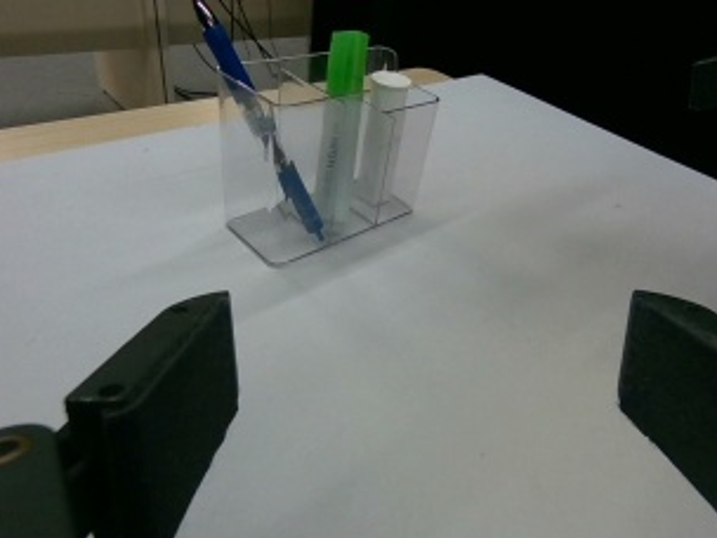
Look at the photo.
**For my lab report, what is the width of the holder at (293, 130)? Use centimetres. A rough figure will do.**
roughly 13 cm

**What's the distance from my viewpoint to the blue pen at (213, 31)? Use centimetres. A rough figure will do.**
roughly 26 cm

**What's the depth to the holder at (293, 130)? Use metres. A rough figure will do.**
roughly 0.26 m

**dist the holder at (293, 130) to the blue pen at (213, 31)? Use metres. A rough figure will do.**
roughly 0.07 m

